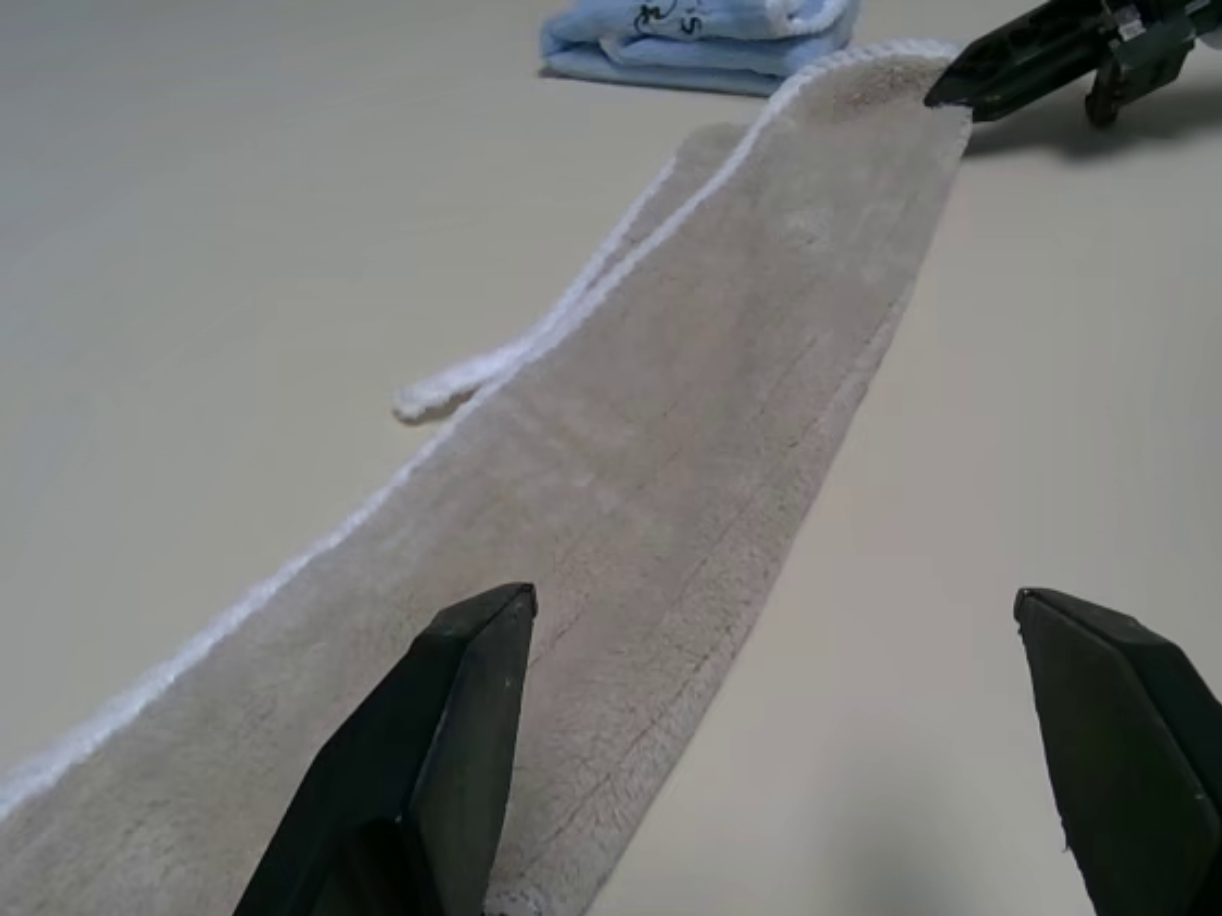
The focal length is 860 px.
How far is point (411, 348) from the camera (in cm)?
32.5
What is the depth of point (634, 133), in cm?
44.5
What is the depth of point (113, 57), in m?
0.598
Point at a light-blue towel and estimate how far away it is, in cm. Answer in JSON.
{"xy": [702, 44], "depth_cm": 43.4}
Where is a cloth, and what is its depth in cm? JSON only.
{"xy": [634, 467], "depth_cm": 26.6}
